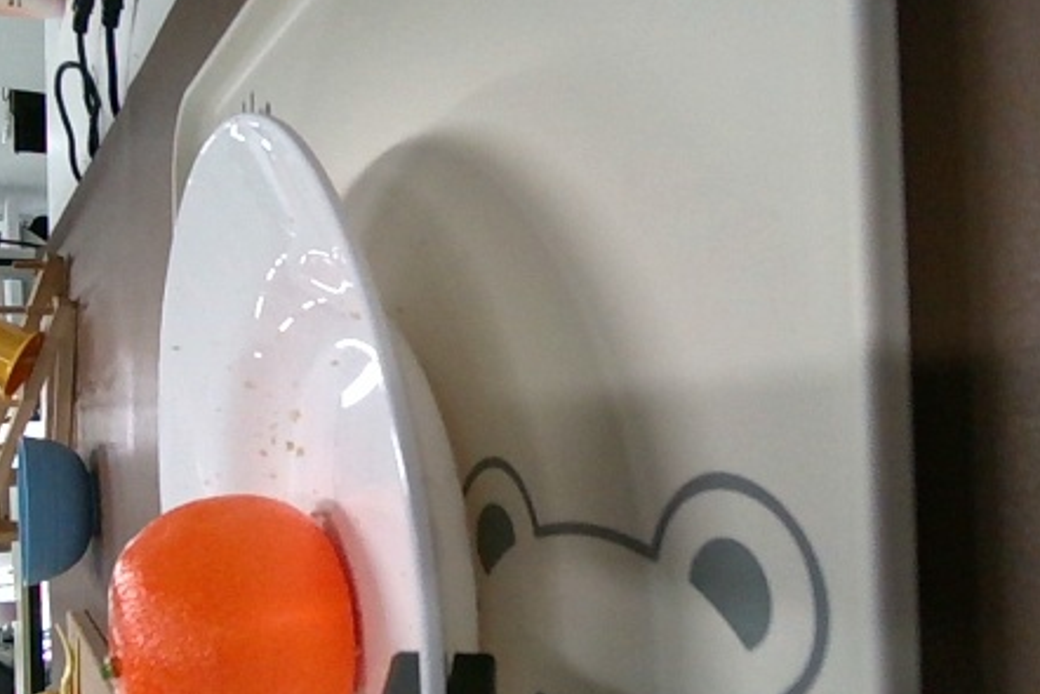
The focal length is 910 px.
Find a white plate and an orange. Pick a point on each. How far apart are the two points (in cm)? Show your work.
White plate: at (292, 398), depth: about 26.5 cm
Orange: at (234, 612), depth: about 20.8 cm
Difference across the image: about 4.8 cm
Depth difference = 26.5 - 20.8 = 5.7 cm
Straight-line distance = sqrt(difference across the image^2 + depth difference^2) = sqrt(4.8^2 + 5.7^2) = 7.5 cm
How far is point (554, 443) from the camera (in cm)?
17.0
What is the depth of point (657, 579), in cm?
14.5
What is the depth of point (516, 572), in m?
0.181
